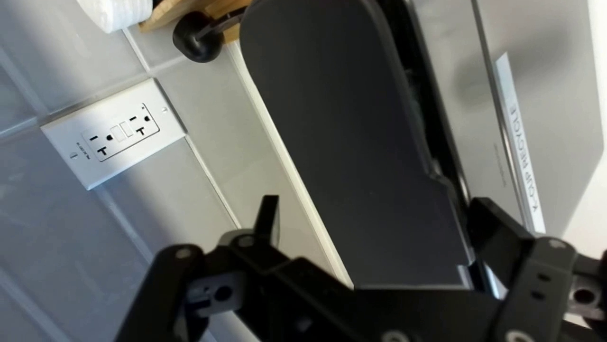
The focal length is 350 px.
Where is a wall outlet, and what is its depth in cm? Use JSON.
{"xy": [112, 133], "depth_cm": 34.8}
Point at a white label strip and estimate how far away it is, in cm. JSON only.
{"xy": [513, 118], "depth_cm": 18.2}
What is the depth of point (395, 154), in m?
0.163
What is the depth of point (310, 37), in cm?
16.1
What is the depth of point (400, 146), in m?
0.158
